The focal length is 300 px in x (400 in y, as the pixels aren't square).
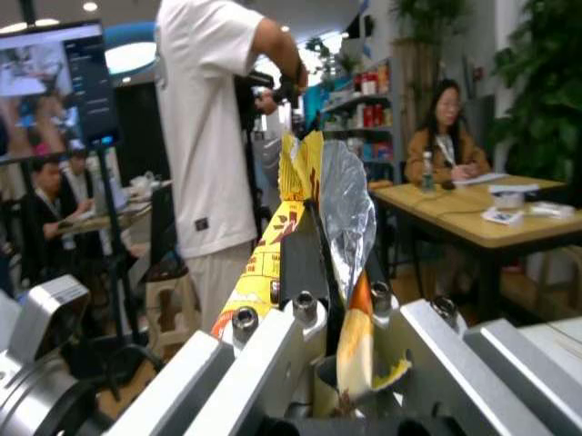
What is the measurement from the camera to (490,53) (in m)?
2.840

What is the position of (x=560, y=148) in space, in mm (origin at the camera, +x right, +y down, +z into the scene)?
(1868, -364, 1997)

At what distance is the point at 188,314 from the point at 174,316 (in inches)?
7.26

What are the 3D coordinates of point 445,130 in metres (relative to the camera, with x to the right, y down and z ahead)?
(1.064, -0.453, 1.983)

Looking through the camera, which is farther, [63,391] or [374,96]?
[374,96]

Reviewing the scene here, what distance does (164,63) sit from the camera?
0.902 m

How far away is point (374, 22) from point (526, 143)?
2.412 metres

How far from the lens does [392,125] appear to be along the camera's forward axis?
2630 millimetres

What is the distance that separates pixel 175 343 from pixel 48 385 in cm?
205.6

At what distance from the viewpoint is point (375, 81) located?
2732mm

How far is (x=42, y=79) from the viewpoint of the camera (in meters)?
1.661

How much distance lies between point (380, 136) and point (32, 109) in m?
2.635

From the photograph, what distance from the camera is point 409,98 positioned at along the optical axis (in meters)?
3.507

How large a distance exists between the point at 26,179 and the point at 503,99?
3.587 m

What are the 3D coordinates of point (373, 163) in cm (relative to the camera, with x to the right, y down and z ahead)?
(82.1, -40.8, 283.7)

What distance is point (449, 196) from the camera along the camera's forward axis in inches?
62.07

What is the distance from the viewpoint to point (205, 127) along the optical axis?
929 mm

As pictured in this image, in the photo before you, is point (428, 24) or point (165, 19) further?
point (428, 24)

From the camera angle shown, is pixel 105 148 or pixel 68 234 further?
pixel 68 234

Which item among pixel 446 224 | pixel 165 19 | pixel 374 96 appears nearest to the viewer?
pixel 165 19

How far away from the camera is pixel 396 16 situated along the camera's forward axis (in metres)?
3.455

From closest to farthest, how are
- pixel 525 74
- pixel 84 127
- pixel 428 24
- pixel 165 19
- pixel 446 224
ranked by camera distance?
pixel 165 19 → pixel 446 224 → pixel 84 127 → pixel 525 74 → pixel 428 24

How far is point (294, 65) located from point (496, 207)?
1.013 m
